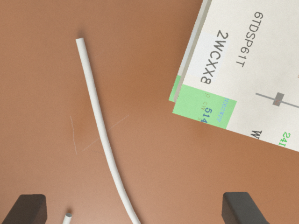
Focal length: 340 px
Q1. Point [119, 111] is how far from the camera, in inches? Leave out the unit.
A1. 7.0

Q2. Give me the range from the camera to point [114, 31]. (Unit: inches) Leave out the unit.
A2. 6.6

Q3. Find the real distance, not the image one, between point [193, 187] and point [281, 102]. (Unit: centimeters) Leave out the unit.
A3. 6.9

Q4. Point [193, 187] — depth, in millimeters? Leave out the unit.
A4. 191

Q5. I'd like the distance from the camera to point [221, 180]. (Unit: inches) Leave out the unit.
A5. 7.5

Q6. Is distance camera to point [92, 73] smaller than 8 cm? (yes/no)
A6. No

